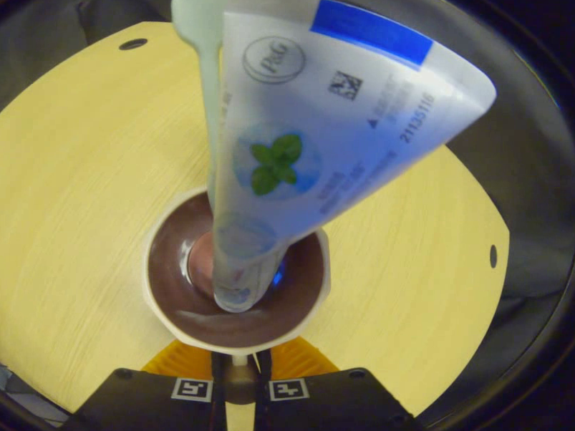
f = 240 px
which is deeper the tabletop located at (x=54, y=194) or pixel (x=148, y=87)
[a] pixel (x=148, y=87) [b] the tabletop located at (x=54, y=194)
a
Could you check if pixel (x=150, y=190) is closer to the camera than 5 in?
[a] Yes [b] No
b
distance camera pixel (x=170, y=139)
[a] 4.7 in [b] 9.8 in [c] 2.2 in [d] 1.0 in
b
When you look at this photo, can you tell me which of the two, pixel (x=367, y=326) or pixel (x=81, y=320), is positioned farther away from the camera that took it?
[a] pixel (x=367, y=326) [b] pixel (x=81, y=320)
a
At what distance from the camera does pixel (x=74, y=131) appear?
[a] 5.0 in [b] 8.0 in [c] 12.7 in [d] 3.1 in
b
